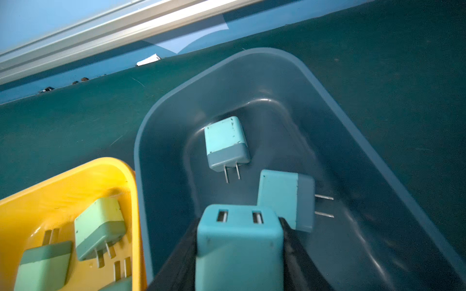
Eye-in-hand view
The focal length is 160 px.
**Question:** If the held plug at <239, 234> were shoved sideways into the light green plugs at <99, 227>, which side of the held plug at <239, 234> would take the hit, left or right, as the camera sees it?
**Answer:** left

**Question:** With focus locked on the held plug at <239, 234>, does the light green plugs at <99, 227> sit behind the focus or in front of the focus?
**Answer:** behind the focus

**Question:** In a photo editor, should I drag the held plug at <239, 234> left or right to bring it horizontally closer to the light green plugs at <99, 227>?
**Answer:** left

